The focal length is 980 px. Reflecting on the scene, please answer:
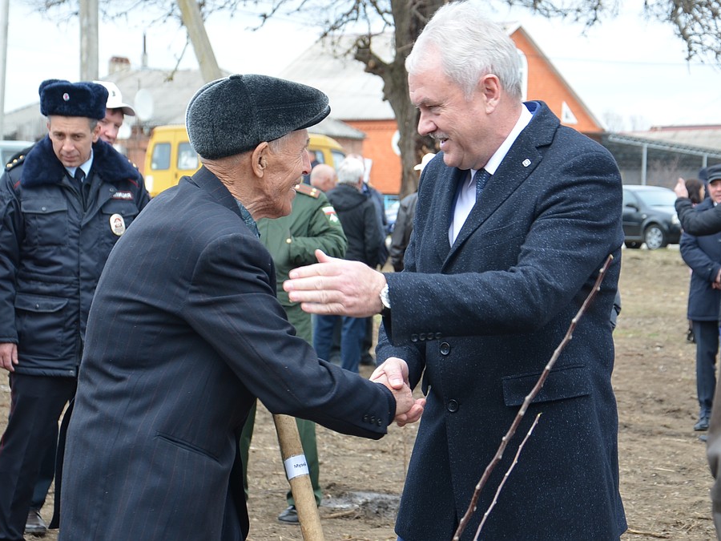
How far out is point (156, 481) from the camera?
215cm

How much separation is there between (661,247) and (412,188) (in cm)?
1388

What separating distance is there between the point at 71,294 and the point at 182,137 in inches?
495

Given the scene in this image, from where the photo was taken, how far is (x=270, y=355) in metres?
2.16

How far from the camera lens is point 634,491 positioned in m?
5.94

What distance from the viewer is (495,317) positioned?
2196 mm

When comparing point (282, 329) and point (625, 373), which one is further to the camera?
point (625, 373)

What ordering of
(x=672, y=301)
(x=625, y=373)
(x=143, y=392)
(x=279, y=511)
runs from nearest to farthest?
(x=143, y=392), (x=279, y=511), (x=625, y=373), (x=672, y=301)

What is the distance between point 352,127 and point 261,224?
37819 millimetres

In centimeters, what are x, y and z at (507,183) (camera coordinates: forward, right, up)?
(247, 37, 22)

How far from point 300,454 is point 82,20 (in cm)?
1032

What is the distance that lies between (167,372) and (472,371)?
77 centimetres

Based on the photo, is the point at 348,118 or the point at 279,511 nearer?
the point at 279,511

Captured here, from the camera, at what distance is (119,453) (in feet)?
7.10

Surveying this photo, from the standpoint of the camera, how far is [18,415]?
4.68m

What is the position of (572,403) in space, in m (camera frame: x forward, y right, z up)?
(2.39, 0.52, -0.32)

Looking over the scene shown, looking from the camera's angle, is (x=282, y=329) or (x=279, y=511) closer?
(x=282, y=329)

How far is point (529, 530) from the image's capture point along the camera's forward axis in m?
2.40

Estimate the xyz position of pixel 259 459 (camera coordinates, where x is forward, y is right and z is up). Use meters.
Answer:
(6.70, -0.68, -1.29)

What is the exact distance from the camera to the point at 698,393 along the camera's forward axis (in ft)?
25.9

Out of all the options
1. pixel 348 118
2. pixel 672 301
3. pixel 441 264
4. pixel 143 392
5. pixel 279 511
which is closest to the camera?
pixel 143 392

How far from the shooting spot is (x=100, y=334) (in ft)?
7.31

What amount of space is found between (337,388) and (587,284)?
2.22 ft
